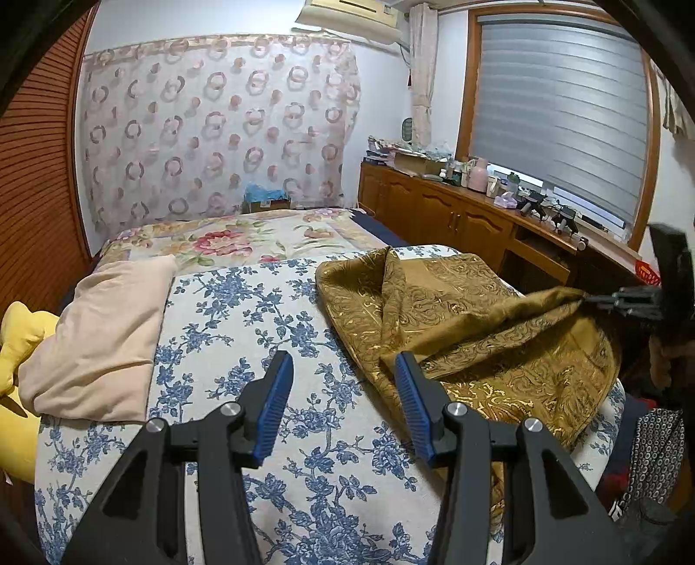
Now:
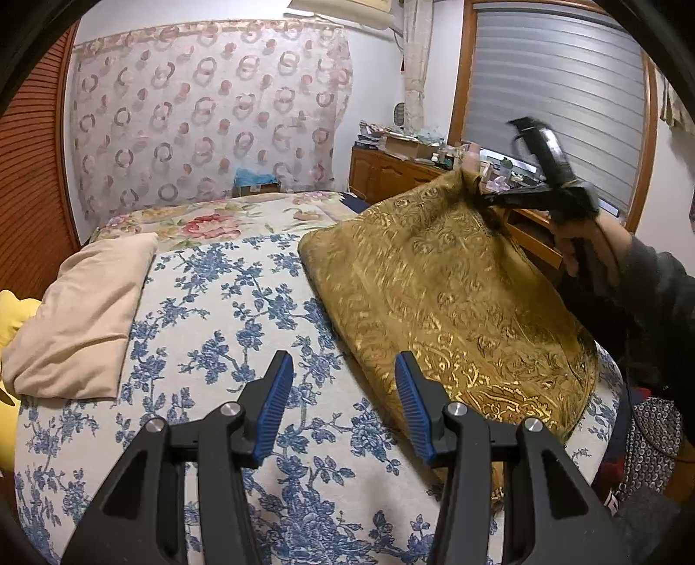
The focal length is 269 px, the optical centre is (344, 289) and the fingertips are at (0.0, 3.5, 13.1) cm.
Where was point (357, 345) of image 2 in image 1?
[374, 374]
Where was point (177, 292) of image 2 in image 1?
[199, 318]
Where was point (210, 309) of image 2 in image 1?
[233, 336]
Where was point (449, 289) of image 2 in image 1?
[460, 315]
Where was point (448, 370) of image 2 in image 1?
[465, 388]
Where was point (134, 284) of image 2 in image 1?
[156, 308]
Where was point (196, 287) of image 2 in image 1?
[218, 313]
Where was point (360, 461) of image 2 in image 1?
[381, 479]
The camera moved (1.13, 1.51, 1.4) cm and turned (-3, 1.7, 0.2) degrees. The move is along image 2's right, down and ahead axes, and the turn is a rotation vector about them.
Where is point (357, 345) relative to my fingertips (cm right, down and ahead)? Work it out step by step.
In image 1: (374, 374)
Lens distortion: too large to triangulate
Depth ≈ 21.0 cm
Right of the camera = (x - centre x) · depth / focal length = (357 - 344) · 21.0 / 269 = 1.0 cm
Down from the camera = (y - centre y) · depth / focal length = (345 - 289) · 21.0 / 269 = 4.4 cm
Offset = (right, down, depth) - fingertips = (1.0, 4.4, 21.0) - (0.0, 3.5, 13.1) = (1.0, 0.9, 7.9) cm
Is that point where the fingertips would close? no
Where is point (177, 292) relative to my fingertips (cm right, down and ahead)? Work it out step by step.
In image 1: (199, 318)
Lens distortion: too large to triangulate
Depth ≈ 24.8 cm
Right of the camera ≈ -17.9 cm
Down from the camera ≈ 0.4 cm
Offset = (right, down, depth) - fingertips = (-17.9, 0.4, 24.8) - (0.0, 3.5, 13.1) = (-17.9, -3.1, 11.7) cm
Is that point where the fingertips would close? no
